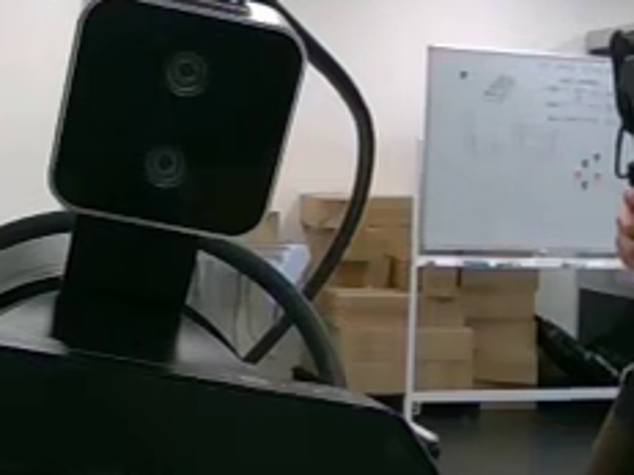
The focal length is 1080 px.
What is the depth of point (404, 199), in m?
5.40
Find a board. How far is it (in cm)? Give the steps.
Location: (495, 155)
Edges: (521, 53), (521, 253)
Span in the image = 253 - 53 = 200 px
True span: about 91.4 cm
Distance = focal length * true span / span in the image = 1080 * 91.4 / 200 = 493.6 cm
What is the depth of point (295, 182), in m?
5.59
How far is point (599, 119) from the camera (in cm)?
500.1
